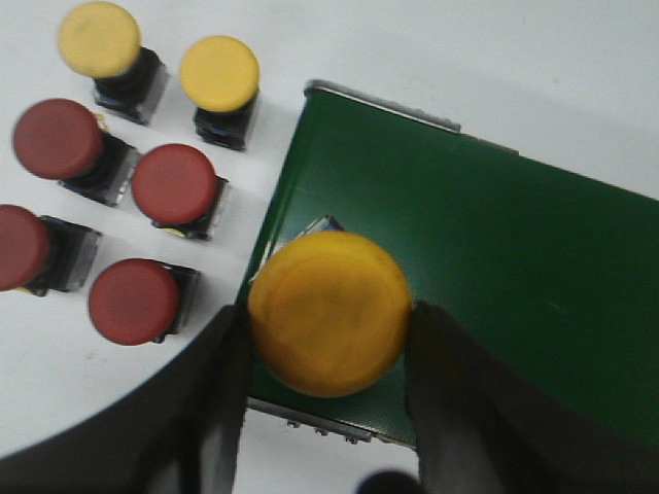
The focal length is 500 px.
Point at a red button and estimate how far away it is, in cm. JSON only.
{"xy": [58, 139], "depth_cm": 23.1}
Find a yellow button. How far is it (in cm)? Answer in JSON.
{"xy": [218, 66], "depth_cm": 24.3}
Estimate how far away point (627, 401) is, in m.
0.25
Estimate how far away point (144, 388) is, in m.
0.08
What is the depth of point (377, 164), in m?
0.25
